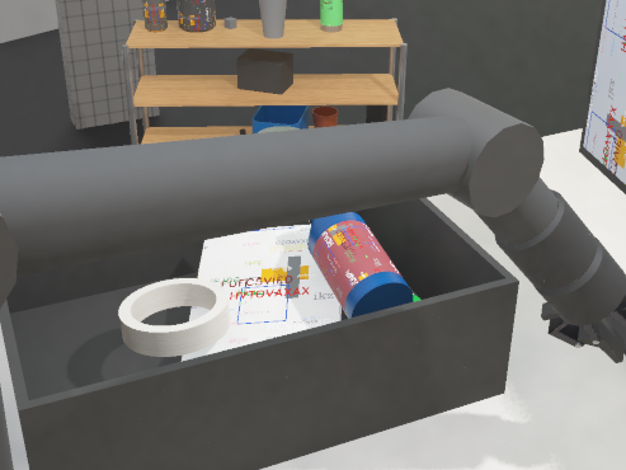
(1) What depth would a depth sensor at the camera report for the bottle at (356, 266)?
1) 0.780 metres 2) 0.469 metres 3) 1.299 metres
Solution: 1
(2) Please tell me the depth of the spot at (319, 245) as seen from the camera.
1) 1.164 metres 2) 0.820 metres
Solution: 2
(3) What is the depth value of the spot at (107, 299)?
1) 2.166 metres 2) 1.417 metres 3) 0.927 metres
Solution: 3
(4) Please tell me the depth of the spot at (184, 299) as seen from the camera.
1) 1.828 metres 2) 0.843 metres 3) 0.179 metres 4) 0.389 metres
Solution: 2
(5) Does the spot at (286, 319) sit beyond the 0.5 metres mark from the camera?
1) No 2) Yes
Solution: 2
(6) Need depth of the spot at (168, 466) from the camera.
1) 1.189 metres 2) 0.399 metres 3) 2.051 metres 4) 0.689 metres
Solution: 4
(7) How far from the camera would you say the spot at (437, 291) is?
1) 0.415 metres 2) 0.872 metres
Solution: 2
